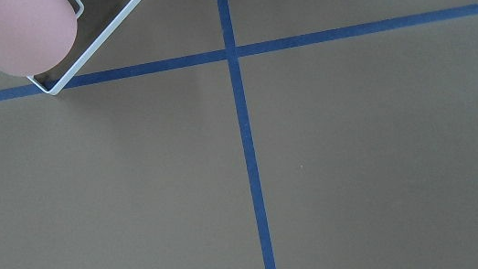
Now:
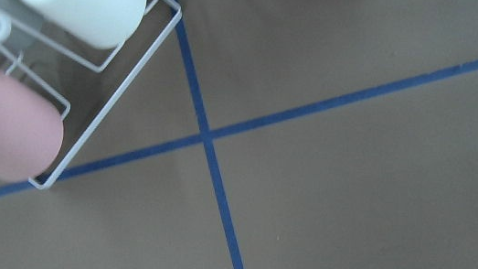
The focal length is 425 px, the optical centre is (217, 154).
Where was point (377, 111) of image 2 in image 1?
[420, 40]
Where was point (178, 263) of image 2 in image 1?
[191, 187]
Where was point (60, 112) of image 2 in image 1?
[75, 11]
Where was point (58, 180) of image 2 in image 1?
[67, 87]
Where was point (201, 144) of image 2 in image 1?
[225, 60]
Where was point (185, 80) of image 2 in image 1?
out of view
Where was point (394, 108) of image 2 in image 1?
[438, 38]
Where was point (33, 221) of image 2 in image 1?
[37, 131]
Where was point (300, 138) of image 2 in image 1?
[333, 63]
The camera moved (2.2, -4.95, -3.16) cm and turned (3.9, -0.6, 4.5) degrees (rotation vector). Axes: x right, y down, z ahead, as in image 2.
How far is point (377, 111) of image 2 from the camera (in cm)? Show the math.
Same point in image 1: (420, 40)
Lens distortion: small
With the camera's turn undone = (420, 40) rotated by (-3.9, 0.6, -4.5) degrees = (414, 55)
Shift in y = 55 - 111 = -56 px
Pixels from centre = 55 - 154 = -99 px
Depth = (focal length * move down - pixels from centre * move ahead) / shift = (425 * (-4.95) - (-99) * (-3.16)) / (-56) = (-2103.75 - 312.84) / (-56) = -2416.59 / (-56) = 43.2 cm
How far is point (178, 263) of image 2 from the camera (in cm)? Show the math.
Same point in image 1: (191, 187)
Lens distortion: small
With the camera's turn undone = (191, 187) rotated by (-3.9, 0.6, -4.5) degrees = (199, 218)
Shift in y = 218 - 263 = -45 px
Pixels from centre = 218 - 154 = 64 px
Depth = (focal length * move down - pixels from centre * move ahead) / shift = (425 * (-4.95) - 64 * (-3.16)) / (-45) = (-2103.75 - (-202.24)) / (-45) = -1901.51 / (-45) = 42.3 cm
